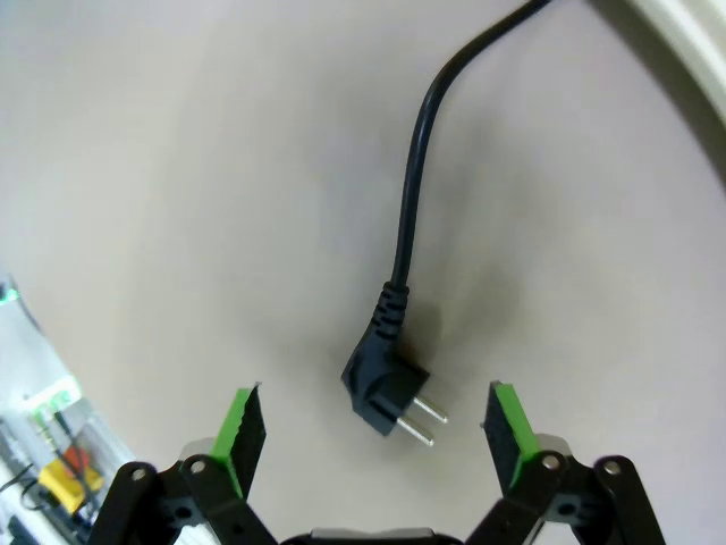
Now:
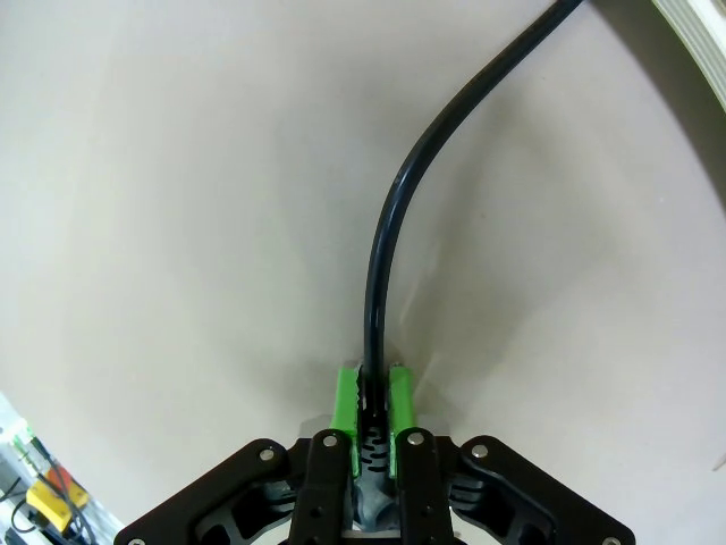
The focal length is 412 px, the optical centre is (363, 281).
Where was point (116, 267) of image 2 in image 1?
[196, 191]
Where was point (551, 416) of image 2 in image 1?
[569, 321]
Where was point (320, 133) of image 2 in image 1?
[381, 82]
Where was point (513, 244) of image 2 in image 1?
[527, 165]
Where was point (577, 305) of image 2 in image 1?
[582, 218]
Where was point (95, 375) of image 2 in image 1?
[155, 299]
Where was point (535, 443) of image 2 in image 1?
[557, 350]
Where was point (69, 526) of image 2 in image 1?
[79, 510]
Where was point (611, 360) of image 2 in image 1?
[615, 269]
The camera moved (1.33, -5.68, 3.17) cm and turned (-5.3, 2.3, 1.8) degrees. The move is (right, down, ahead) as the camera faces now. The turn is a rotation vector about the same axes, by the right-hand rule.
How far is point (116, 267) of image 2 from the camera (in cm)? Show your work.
Same point in image 1: (196, 191)
Lens distortion: too large to triangulate
Depth by eye ~ 16.3 cm
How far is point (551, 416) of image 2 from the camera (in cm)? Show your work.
Same point in image 1: (569, 321)
Lens distortion: too large to triangulate
Depth by eye ~ 15.4 cm
